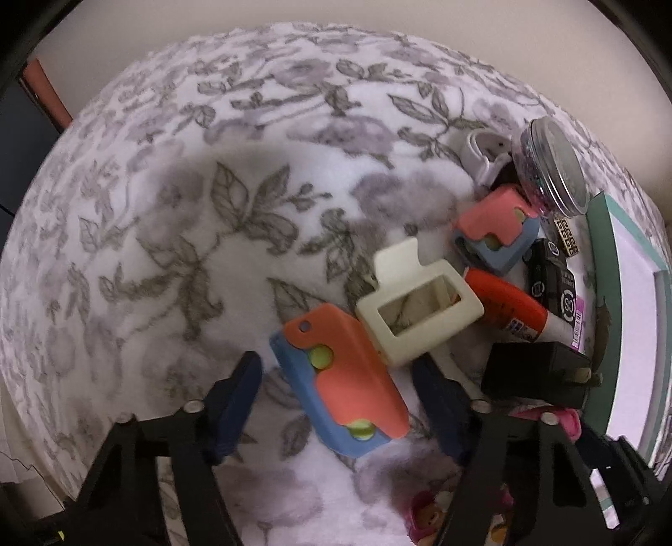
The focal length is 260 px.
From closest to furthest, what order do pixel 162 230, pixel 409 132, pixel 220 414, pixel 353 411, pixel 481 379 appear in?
1. pixel 220 414
2. pixel 353 411
3. pixel 481 379
4. pixel 162 230
5. pixel 409 132

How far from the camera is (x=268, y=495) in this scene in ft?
0.343

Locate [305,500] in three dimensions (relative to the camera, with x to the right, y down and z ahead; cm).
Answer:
(-1.6, 11.4, 10.5)

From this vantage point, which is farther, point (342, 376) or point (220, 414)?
point (342, 376)

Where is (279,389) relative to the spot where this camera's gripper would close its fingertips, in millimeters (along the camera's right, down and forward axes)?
(-28, 16, -9)

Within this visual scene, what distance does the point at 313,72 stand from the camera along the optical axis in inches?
7.40

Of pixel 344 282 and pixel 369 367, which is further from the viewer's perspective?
pixel 344 282

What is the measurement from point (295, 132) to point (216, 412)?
180 mm

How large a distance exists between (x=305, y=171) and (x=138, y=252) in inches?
4.98

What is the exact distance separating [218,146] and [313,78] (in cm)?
11.5

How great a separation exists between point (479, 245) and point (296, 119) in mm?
158

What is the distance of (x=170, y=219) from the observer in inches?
5.68

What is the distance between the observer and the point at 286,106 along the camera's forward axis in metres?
0.172

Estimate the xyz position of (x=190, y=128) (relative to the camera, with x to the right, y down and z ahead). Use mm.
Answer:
(-128, -142, 170)

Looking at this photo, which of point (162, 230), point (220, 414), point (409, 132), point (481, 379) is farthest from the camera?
point (409, 132)

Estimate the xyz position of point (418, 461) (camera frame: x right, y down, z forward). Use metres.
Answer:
(0.045, 0.093, 0.111)

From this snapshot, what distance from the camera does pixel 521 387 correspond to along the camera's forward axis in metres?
0.090

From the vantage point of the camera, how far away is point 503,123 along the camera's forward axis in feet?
0.572

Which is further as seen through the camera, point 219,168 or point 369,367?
point 219,168

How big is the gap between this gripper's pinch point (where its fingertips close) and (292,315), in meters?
0.030

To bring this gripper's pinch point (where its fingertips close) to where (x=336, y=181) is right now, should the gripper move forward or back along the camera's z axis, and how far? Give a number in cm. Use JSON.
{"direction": "forward", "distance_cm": 2.0}

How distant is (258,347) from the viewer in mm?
126

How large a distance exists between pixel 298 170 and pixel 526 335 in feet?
0.535

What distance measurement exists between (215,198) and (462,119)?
0.695ft

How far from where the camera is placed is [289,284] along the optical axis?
0.135 m

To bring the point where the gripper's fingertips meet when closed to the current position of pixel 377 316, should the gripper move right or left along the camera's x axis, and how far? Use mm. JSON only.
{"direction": "right", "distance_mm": 18}

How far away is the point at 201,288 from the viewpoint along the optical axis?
13.3cm
